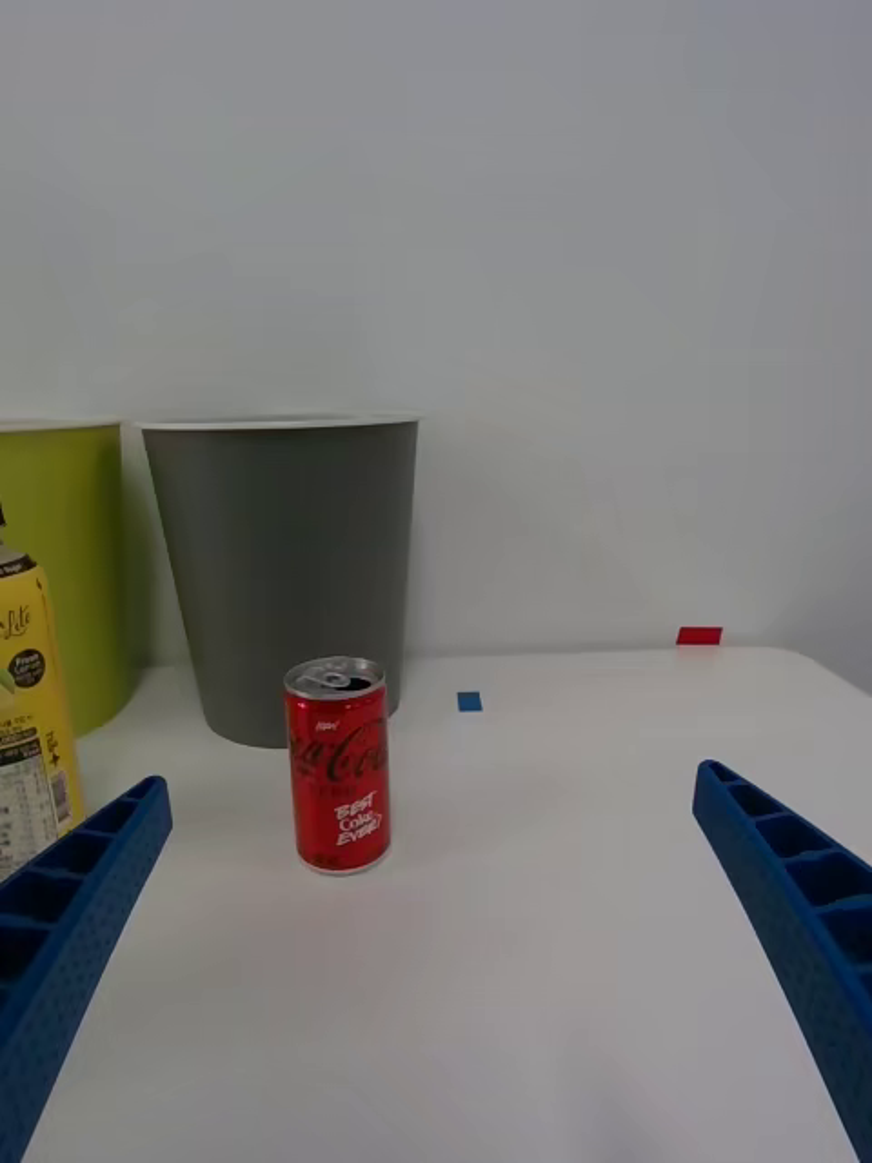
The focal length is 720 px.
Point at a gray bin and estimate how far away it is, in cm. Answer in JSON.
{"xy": [282, 573], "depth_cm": 47.3}
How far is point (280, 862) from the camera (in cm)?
38.9
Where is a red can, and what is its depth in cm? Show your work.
Location: (338, 765)
Edge pixels: (335, 656), (339, 873)
Apparent size = sqrt((339 - 335)^2 + (873 - 656)^2) = 217 px
Actual size: about 11.4 cm
Depth = focal length * actual size / apparent size = 720 * 11.4 / 217 = 37.8 cm
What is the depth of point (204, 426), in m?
0.443
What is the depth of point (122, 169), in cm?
55.4
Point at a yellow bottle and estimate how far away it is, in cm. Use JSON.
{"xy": [28, 729], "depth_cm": 35.8}
